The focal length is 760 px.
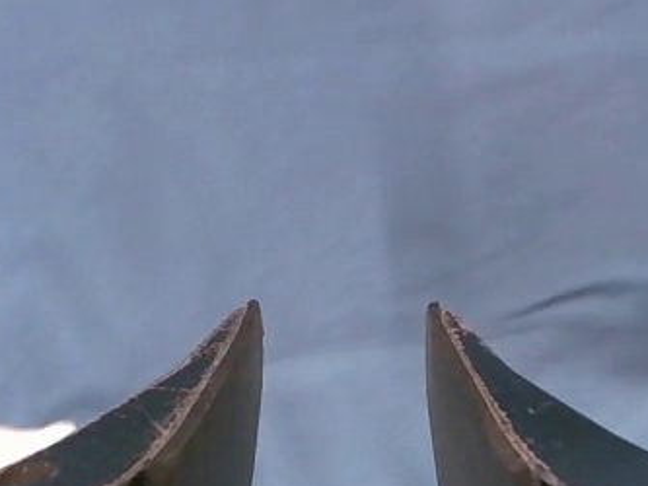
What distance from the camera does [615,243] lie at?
0.21 m

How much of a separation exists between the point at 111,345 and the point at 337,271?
0.241 ft

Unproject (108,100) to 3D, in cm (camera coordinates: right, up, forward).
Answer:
(-6.3, 4.2, 22.2)

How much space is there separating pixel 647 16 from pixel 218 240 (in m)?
0.14

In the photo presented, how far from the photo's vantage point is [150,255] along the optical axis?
0.23 meters

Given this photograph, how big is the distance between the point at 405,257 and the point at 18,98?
0.12 m

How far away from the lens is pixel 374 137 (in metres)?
0.21

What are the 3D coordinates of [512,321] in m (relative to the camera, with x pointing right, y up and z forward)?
(0.055, -0.023, 0.220)

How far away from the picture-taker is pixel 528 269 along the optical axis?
0.22 m

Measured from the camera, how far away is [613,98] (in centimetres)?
20.6

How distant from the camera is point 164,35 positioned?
0.22 meters

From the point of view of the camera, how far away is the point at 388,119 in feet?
0.70

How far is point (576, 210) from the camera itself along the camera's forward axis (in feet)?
0.70

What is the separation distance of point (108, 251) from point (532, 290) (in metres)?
0.13

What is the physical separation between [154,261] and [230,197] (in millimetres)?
31

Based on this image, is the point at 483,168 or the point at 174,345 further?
the point at 174,345

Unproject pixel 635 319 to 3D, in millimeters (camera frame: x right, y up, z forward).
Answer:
(90, -22, 216)

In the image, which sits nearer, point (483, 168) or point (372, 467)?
point (483, 168)

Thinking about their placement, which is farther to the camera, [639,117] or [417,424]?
[417,424]

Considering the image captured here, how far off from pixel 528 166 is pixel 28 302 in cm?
15.5

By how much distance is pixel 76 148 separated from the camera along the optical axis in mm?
226
